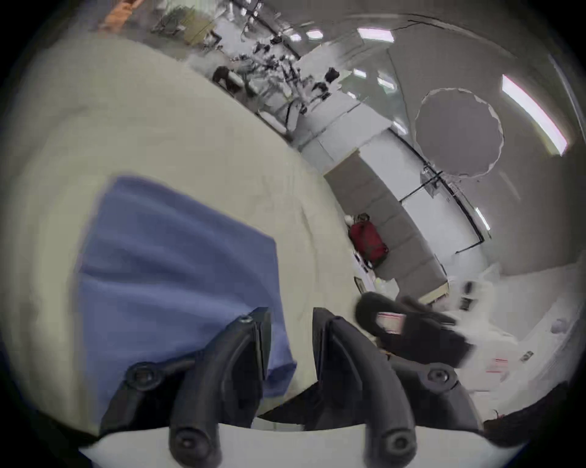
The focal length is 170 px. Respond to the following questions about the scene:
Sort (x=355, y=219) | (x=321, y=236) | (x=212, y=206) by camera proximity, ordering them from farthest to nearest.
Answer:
(x=355, y=219) → (x=321, y=236) → (x=212, y=206)

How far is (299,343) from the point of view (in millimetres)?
232

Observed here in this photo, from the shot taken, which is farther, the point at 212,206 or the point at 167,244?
the point at 212,206

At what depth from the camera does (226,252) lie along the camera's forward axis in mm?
217

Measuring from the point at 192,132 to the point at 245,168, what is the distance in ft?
0.507

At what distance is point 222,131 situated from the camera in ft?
1.316

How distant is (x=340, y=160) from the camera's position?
1.322 metres

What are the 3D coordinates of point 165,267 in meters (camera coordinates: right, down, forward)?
(-0.127, 0.033, 0.140)

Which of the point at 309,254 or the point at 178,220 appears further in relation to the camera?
the point at 309,254

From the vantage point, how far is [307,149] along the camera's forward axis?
325.6cm

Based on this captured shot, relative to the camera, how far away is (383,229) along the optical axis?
3.139 ft

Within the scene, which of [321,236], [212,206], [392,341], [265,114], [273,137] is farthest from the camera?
[265,114]

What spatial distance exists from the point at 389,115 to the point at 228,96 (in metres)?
9.756

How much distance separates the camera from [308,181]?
0.839 meters

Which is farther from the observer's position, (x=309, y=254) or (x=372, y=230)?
(x=372, y=230)

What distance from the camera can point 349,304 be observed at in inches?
17.49

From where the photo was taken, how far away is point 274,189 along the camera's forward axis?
18.07 inches

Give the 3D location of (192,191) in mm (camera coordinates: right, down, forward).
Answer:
(-148, -63, 221)

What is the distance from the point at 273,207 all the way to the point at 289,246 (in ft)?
0.343

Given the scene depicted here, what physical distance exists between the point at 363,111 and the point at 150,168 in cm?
363.9

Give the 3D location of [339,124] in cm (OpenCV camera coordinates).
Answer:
(90.6, -216.4, 288.0)

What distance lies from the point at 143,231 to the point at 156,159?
0.126 meters

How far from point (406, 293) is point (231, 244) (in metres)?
0.935
